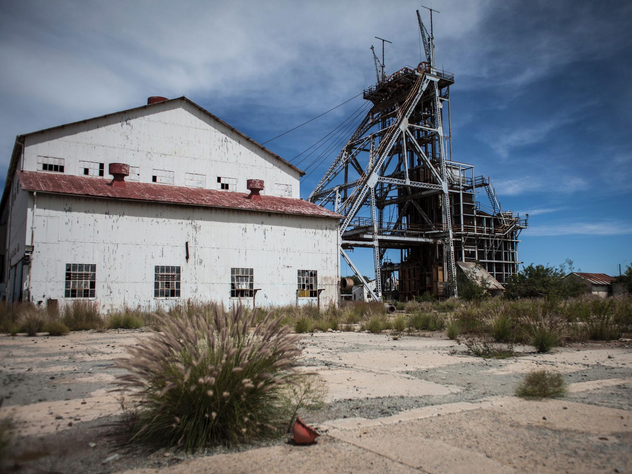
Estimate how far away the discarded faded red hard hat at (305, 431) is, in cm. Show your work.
Endpoints: (293, 425), (314, 441)
Actual size ~ 21.9 cm
Size in pixels = sqrt((314 - 293)**2 + (441 - 425)**2) = 26 px
Focal length ~ 450 px
Depth = focal length * actual size / size in pixels = 450 * 21.9 / 26 = 379.0 cm
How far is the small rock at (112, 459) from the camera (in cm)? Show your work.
Endpoints: (101, 461), (120, 456)
Actual size ~ 14.3 cm
Size in pixels = sqrt((120 - 101)**2 + (461 - 456)**2) = 20 px
Depth = focal length * actual size / size in pixels = 450 * 14.3 / 20 = 321.8 cm
